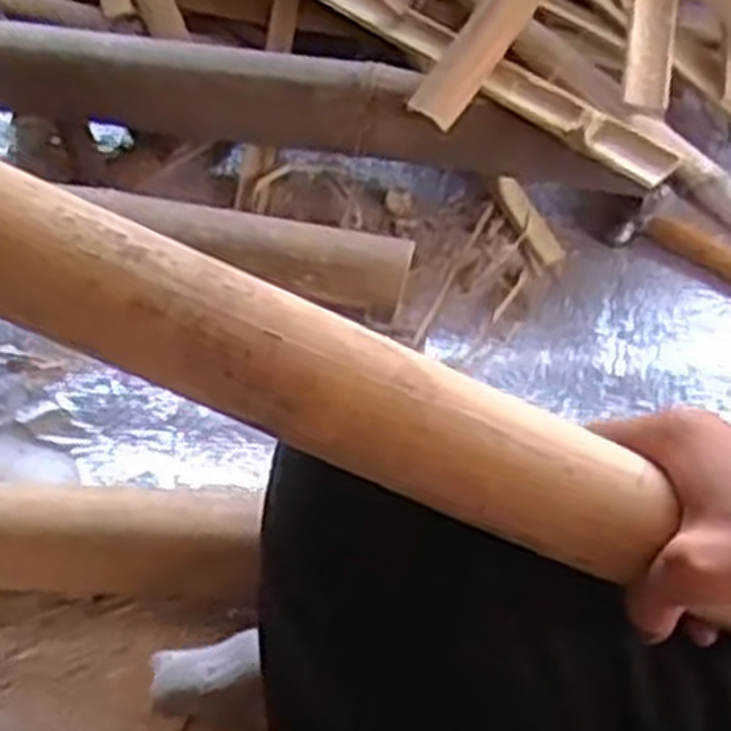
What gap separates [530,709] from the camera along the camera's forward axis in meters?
0.49

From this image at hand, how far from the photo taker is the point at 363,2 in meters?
0.85

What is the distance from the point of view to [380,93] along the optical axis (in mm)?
806

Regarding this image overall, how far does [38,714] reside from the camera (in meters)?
0.68

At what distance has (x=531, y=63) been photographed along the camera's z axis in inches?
32.68

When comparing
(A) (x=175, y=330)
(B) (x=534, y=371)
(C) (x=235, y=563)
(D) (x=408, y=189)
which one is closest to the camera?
(A) (x=175, y=330)

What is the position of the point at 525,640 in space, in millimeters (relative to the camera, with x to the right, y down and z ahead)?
(71, 122, 498)

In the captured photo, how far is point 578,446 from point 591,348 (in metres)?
0.35

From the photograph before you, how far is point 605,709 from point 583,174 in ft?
1.51

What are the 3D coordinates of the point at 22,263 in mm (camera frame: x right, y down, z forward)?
(-130, -39, 414)

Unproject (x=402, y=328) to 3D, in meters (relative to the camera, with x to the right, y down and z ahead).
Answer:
(0.027, -0.027, 0.820)

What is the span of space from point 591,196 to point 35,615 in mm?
507

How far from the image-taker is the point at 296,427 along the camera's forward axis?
453mm

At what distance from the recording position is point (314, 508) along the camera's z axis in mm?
527

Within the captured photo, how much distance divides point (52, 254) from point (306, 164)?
48.7 centimetres

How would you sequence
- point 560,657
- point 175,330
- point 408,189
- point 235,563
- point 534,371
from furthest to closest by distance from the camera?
point 408,189, point 534,371, point 235,563, point 560,657, point 175,330

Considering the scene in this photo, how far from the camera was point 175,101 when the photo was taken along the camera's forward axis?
2.741ft

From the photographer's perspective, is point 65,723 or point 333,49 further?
point 333,49

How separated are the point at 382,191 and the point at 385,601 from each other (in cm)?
44.7

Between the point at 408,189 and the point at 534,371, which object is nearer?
the point at 534,371

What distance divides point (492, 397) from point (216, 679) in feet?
0.81

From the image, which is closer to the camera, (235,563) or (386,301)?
(235,563)

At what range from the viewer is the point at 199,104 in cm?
83.4
